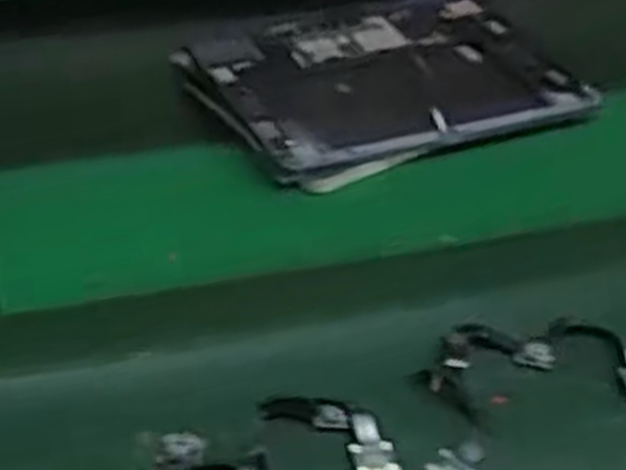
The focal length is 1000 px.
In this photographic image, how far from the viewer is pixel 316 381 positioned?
0.525 metres

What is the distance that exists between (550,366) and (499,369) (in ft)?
0.097

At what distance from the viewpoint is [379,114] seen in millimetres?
713

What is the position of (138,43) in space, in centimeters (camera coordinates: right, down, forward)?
(-15.6, -17.2, 89.4)

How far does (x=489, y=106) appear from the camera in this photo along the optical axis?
73.9cm

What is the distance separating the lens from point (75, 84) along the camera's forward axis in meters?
0.912

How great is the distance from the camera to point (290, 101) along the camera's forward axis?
0.702 m

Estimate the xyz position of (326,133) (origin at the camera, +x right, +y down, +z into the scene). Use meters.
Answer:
(0.007, -0.066, 0.685)

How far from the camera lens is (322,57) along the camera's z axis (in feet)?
2.435

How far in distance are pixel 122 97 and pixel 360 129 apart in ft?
0.974

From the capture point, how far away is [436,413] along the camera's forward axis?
1.747 feet

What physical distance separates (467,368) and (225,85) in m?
0.261

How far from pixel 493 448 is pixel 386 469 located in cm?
5.8

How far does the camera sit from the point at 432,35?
812 millimetres

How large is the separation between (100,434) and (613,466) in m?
0.257

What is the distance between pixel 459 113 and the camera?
2.390 ft

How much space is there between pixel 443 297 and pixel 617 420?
4.30 inches

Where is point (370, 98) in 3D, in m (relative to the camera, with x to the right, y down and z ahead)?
(0.036, -0.093, 0.723)
